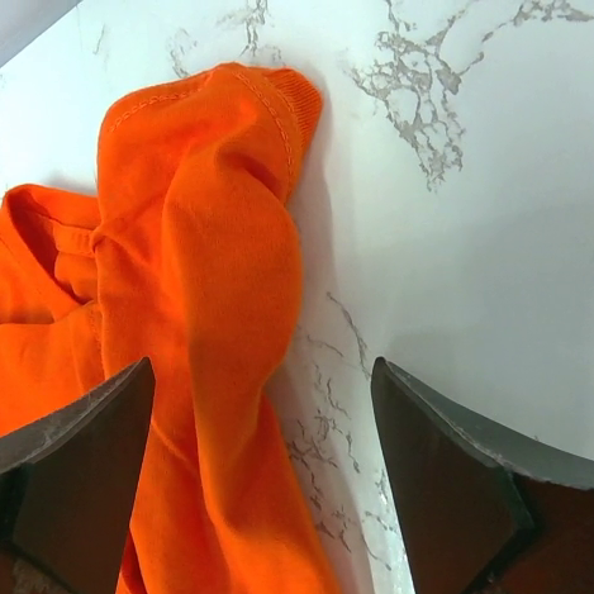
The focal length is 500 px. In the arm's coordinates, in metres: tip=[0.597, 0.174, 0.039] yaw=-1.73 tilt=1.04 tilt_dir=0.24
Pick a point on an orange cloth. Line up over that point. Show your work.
Orange cloth: pixel (174, 269)
Spot straight below the gripper: (267, 373)
Error right in the image ≈ -0.024 m
Error up in the image ≈ 0.032 m
Image right, in the arm's axes = (cos(yaw), sin(yaw)) = (cos(-1.73), sin(-1.73)) = (-0.159, -0.987)
Image up, in the arm's axes = (-sin(yaw), cos(yaw)) = (0.987, -0.159)
Move = error right · image right + error up · image up = -0.024 · (-0.159, -0.987) + 0.032 · (0.987, -0.159) = (0.035, 0.019) m
Goal = tip + move = (0.597, 0.174) + (0.035, 0.019) = (0.632, 0.193) m
Distance to move = √(0.035² + 0.019²) = 0.040 m
Lined up to begin with (within 0.02 m)? 0.040 ≥ 0.02, so no
